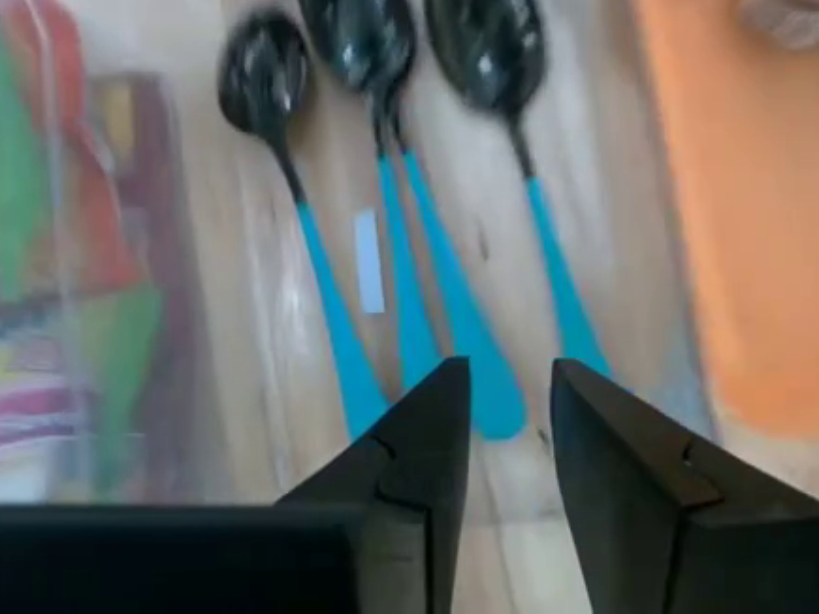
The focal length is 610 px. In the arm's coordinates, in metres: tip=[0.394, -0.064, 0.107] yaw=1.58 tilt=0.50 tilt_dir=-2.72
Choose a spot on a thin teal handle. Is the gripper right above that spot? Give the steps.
Thin teal handle: pixel (497, 400)
Going straight down, the gripper lands at: (554, 358)
Error right in the image: about -0.021 m
Error up in the image: about -0.016 m
Image right, in the arm's axes = (cos(yaw), sin(yaw)) = (cos(1.58), sin(1.58)) = (-0.009, 1.000)
Image up, in the arm's axes = (-sin(yaw), cos(yaw)) = (-1.000, -0.009)
Move = error right * image right + error up * image up = -0.021 * (-0.009, 1.000) + (-0.016) * (-1.000, -0.009) = (0.016, -0.021) m
New position = tip + move = (0.394, -0.064) + (0.016, -0.021) = (0.410, -0.085) m
Length of the move = sqrt(0.016^2 + (-0.021)^2) = 0.026 m
Lined up (within 0.02 m)? 0.026 >= 0.02, so no
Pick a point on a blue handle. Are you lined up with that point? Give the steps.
Blue handle: pixel (364, 398)
Going straight down, the gripper lands at: (554, 358)
Error right in the image: about -0.073 m
Error up in the image: about -0.016 m
Image right, in the arm's axes = (cos(yaw), sin(yaw)) = (cos(1.58), sin(1.58)) = (-0.009, 1.000)
Image up, in the arm's axes = (-sin(yaw), cos(yaw)) = (-1.000, -0.009)
Move = error right * image right + error up * image up = -0.073 * (-0.009, 1.000) + (-0.016) * (-1.000, -0.009) = (0.017, -0.073) m
New position = tip + move = (0.394, -0.064) + (0.017, -0.073) = (0.411, -0.137) m
Length of the move = sqrt(0.017^2 + (-0.073)^2) = 0.075 m
Lined up (within 0.02 m)? 0.075 >= 0.02, so no
